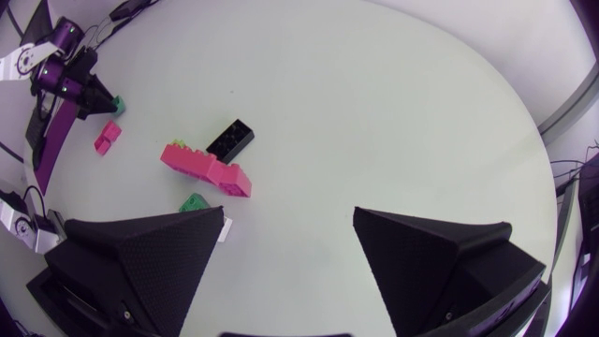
Question: Tell me the distance between the camera and the surface at 404,21. Measure in millimetres.
Answer: 439

Question: Give me the depth of the surface at 371,165. Measure in millimetres.
Answer: 281

Question: In this picture, how far from the camera is the surface at 254,100? Measure in millimetres.
Answer: 331

Question: What is the distance between the surface at 321,202 and the surface at 337,306, measured point to point? Measure in millimetres.
Answer: 137

Question: The surface at 347,298: how much farther than the surface at 175,217? Measure in millimetres.
Answer: 139

Question: how far apart the surface at 175,217 and the surface at 371,165
Measure in millimetres.
Answer: 260

